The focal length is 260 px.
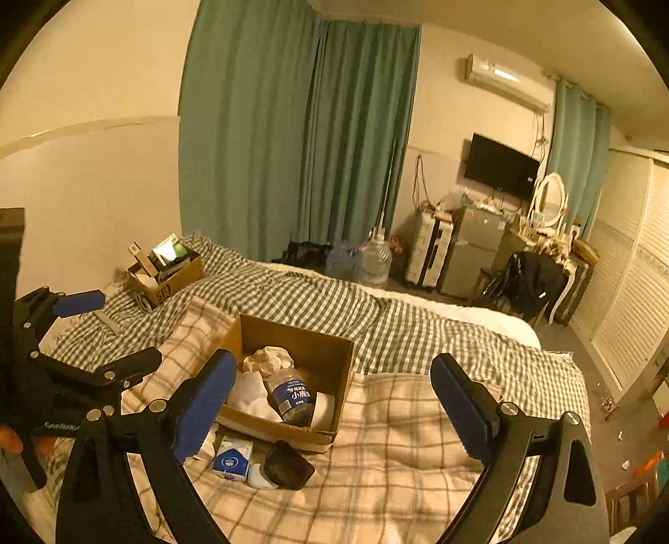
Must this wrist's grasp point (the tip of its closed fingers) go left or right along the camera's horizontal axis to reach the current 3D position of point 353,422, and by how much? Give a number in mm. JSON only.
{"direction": "right", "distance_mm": 33}

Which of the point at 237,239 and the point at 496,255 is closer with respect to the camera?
the point at 237,239

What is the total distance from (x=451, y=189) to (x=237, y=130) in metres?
1.82

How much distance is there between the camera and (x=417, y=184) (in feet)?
7.04

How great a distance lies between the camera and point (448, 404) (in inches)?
3.50

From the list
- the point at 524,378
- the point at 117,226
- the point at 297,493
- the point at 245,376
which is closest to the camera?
the point at 297,493

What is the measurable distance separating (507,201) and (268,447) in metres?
2.56

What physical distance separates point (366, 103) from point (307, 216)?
1.25 m

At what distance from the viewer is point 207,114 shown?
2.920 ft

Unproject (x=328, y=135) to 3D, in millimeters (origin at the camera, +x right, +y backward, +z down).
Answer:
(-51, -2143, -1348)

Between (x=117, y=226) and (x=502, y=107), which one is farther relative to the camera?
(x=502, y=107)

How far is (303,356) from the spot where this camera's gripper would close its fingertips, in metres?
0.38

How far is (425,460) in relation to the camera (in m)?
0.31

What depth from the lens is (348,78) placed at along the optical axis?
1.85 meters

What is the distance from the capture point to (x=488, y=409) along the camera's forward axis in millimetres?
68

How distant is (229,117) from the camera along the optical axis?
104.7 centimetres

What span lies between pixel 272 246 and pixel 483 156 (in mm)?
2015

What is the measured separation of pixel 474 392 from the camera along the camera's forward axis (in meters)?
0.08

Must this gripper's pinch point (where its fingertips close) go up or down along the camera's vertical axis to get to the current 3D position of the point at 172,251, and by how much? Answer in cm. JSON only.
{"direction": "up", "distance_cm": 12.0}

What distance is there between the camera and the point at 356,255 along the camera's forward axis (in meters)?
2.06

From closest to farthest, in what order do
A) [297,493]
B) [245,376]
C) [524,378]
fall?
[297,493], [245,376], [524,378]

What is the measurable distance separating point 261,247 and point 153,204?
1165mm

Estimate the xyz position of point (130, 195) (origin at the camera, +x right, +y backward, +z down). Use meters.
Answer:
(-0.662, -0.610, -0.277)

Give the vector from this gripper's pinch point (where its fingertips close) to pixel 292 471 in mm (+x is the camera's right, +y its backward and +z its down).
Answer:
(-59, -154, 228)

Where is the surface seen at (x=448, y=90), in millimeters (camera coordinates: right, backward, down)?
(1013, -1670, -1690)

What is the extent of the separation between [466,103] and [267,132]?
172.7 cm

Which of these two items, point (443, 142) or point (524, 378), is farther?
point (443, 142)
